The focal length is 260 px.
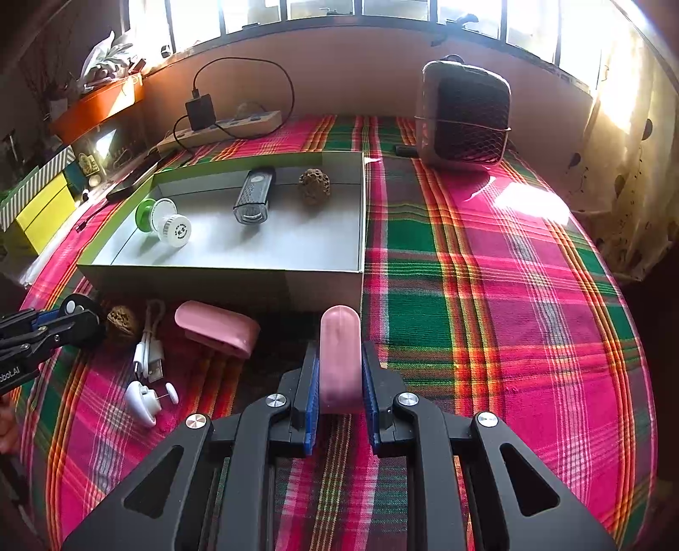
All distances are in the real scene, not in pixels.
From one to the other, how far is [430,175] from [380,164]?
5.8 centimetres

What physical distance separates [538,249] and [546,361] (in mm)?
115

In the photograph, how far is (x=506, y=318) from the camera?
14.2 centimetres

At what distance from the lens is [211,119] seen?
0.39m

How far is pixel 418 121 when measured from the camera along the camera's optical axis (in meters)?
0.24

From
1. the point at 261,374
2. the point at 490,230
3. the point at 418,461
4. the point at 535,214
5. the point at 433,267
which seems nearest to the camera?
the point at 418,461

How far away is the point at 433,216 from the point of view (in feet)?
0.69

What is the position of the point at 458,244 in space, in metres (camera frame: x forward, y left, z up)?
(0.187, -0.095, 0.031)

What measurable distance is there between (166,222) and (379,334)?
0.595 ft

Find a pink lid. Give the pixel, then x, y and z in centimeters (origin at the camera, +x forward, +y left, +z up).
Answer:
(340, 352), at (10.8, -0.1, -2.9)

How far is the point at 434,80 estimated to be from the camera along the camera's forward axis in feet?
0.63

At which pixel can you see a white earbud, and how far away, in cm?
(145, 399), 9.7 cm

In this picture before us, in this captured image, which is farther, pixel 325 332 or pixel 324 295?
pixel 324 295

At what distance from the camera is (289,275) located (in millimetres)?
125

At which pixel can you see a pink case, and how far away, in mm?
(216, 328), 121 mm

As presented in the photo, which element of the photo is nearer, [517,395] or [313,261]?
[517,395]

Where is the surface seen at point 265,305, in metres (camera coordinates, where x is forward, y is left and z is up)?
(0.146, 0.041, -0.012)

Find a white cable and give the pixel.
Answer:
(145, 352)

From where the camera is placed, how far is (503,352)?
12.8 centimetres

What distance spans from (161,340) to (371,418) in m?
0.14

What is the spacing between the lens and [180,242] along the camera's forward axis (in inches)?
7.42
